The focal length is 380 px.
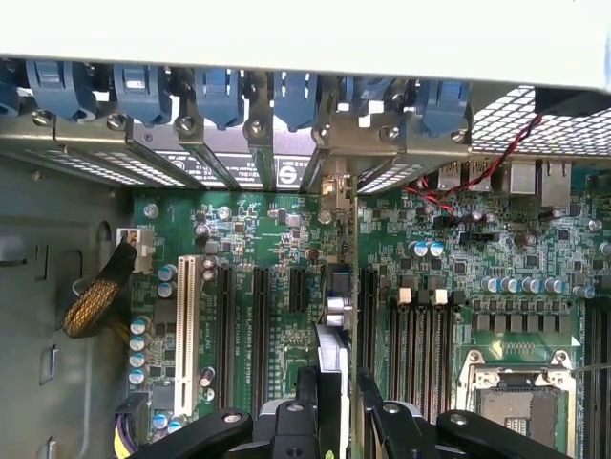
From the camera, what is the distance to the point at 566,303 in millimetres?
231

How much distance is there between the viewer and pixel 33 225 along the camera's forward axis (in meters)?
0.141

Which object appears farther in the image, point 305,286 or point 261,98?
point 305,286

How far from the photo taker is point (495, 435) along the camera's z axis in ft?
0.280

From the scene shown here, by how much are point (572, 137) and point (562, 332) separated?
0.416 feet

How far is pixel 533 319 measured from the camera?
0.223 metres

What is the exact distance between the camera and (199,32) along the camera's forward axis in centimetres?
6.7

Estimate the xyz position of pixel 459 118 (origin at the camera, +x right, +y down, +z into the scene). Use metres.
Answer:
(0.043, -0.032, 0.103)

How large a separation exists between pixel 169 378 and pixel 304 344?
0.079 meters

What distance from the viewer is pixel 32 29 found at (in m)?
0.065

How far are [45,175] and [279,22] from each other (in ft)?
0.411

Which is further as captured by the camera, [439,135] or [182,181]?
[182,181]

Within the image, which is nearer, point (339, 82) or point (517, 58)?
point (517, 58)

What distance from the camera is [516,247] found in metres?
0.230

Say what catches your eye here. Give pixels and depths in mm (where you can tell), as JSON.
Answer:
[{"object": "braided cable", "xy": [96, 297]}, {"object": "CPU socket", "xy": [520, 406], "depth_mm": 226}, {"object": "gpu", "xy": [333, 349]}]

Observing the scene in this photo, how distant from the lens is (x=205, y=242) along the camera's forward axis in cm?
21.8

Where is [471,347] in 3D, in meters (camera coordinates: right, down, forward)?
(0.101, 0.069, 0.226)
